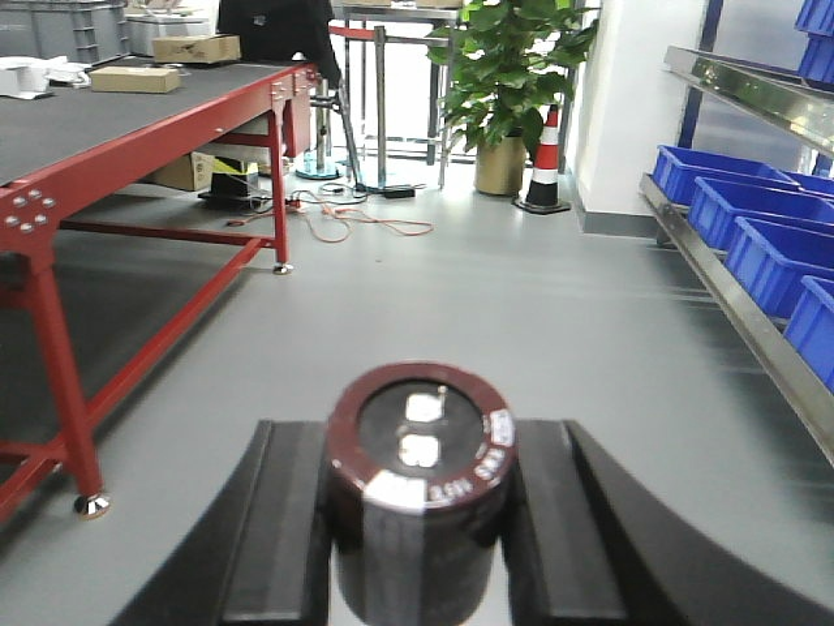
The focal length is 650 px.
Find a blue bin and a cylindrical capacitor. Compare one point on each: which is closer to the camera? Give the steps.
Blue bin: at (809, 331), depth ≈ 151.1 cm
Cylindrical capacitor: at (421, 436), depth ≈ 9.7 cm
Compare the depths: 9.7 < 151.1
Closer to the camera: cylindrical capacitor
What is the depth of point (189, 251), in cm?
280.2
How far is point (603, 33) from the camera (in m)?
2.938
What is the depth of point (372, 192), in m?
3.476
